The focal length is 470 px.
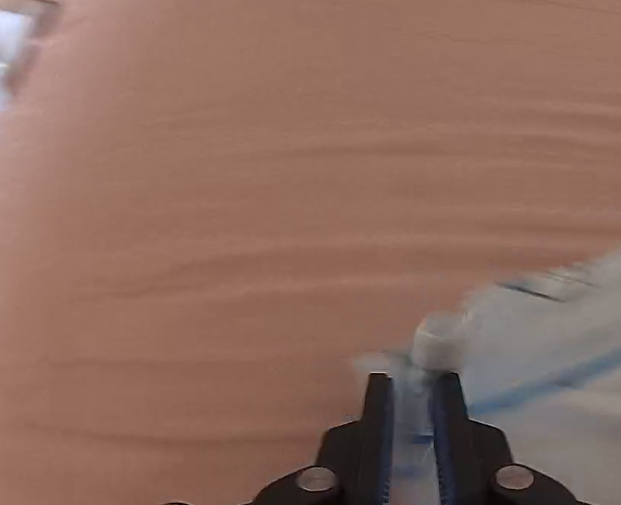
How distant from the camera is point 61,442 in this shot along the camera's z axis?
12.2 cm

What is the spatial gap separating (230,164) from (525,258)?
0.11 metres

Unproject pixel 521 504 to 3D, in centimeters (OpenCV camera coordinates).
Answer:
(3.3, 4.2, 6.3)

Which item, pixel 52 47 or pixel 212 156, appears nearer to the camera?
pixel 212 156

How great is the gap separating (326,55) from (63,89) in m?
0.16

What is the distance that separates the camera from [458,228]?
0.14 m

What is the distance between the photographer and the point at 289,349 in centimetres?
12.8

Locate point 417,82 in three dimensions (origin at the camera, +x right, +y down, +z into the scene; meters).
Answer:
(0.043, -0.073, 0.187)

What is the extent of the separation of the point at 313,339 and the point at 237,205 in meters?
0.06

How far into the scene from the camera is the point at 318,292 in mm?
137

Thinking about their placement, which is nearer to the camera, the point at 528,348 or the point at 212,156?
the point at 528,348

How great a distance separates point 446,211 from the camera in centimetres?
14.7

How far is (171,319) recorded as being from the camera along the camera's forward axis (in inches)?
5.51

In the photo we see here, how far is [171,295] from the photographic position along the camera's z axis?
145 millimetres

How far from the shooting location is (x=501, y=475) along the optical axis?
7.2 centimetres

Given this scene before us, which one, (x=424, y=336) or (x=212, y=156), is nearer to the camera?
(x=424, y=336)

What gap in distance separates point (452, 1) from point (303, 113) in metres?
0.12

